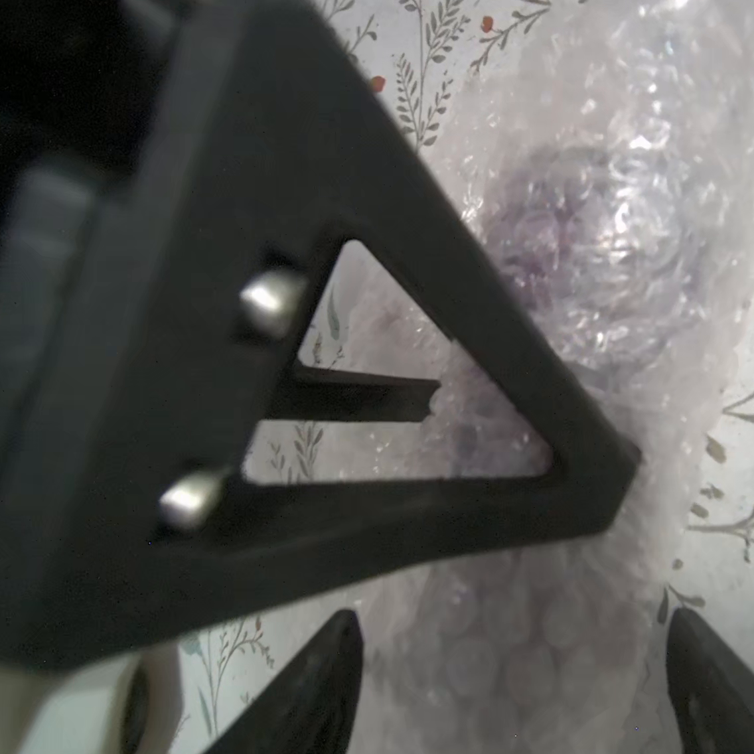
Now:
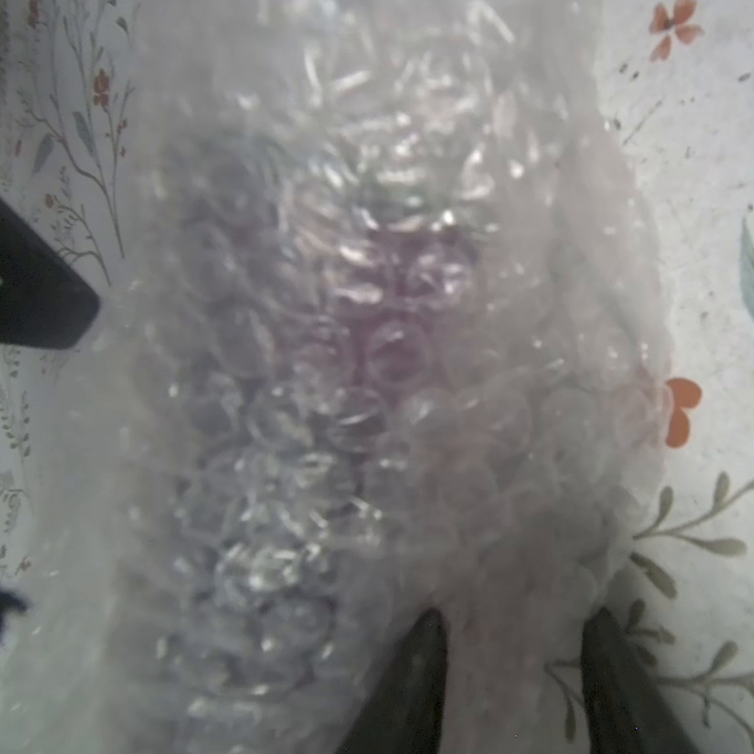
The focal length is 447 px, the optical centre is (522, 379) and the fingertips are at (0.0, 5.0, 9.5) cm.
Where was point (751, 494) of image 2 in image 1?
out of view
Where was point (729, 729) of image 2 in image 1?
out of view
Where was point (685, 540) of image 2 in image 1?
[734, 416]
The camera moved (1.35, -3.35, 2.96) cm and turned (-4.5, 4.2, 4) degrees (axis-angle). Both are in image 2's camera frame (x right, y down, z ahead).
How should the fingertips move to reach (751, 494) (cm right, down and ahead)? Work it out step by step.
In image 1: out of view, so can't triangulate
Depth by eye ~ 8.3 cm
Right of the camera = (x - centre x) * depth / focal length = (751 - 522) * 8.3 / 447 = 4.3 cm
Down from the camera = (y - centre y) * depth / focal length = (494 - 379) * 8.3 / 447 = 2.1 cm
From the fingertips = (right, down, depth) - fingertips = (4.3, 2.1, 8.3) - (0.0, 5.0, 9.5) = (4.3, -2.9, -1.2) cm
Is that point where the fingertips would close? no
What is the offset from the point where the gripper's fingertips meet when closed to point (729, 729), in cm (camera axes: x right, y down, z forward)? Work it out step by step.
In image 1: out of view, so can't triangulate
Depth by eye ~ 8.3 cm
Right of the camera ~ 3.9 cm
Down from the camera ~ 6.1 cm
From the fingertips = (right, down, depth) - fingertips = (3.9, 6.1, 8.3) - (0.0, 5.0, 9.5) = (3.9, 1.1, -1.2) cm
Is that point where the fingertips would close? maybe
